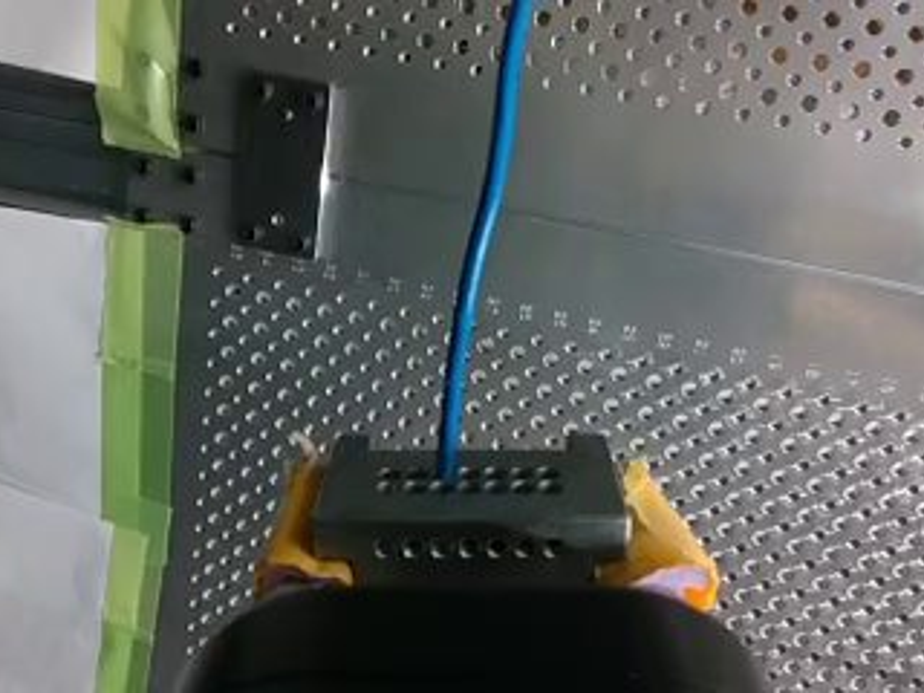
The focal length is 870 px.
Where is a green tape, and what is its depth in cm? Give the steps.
Position in the image: (137, 50)
Opposite edges: (96, 77), (174, 79)
Size in the image = sqrt((174 - 96)**2 + (79 - 77)**2) = 78 px
Physical size ~ 4.6 cm
Distance from the camera = focal length * physical size / size in the image = 870 * 4.6 / 78 = 51.3 cm
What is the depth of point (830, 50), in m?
0.430
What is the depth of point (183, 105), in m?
0.506
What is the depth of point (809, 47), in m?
0.431
